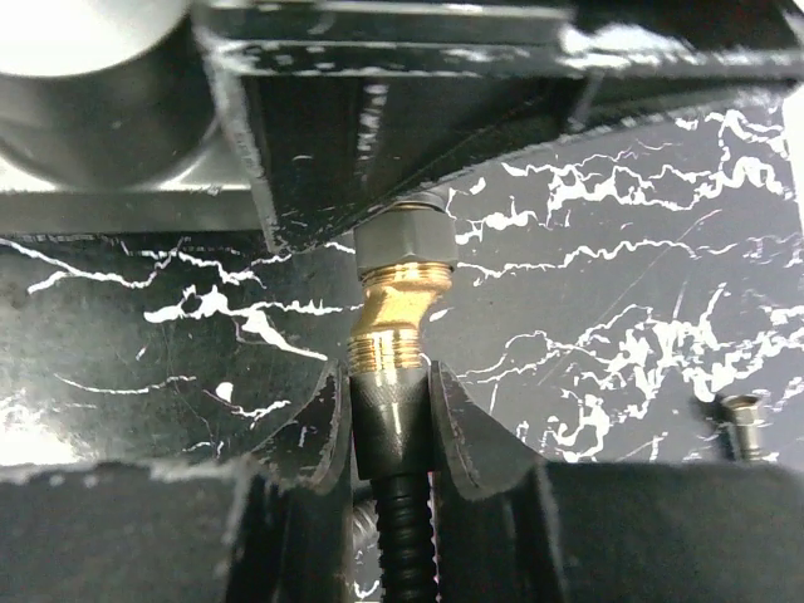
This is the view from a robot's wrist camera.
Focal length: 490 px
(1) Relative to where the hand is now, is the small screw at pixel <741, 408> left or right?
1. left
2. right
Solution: 2
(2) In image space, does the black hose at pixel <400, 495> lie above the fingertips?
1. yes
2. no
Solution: 2
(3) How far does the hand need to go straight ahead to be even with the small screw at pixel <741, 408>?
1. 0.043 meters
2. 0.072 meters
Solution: 2
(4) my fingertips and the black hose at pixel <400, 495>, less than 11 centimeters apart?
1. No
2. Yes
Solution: 2
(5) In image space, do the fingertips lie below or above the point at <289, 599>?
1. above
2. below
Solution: 1
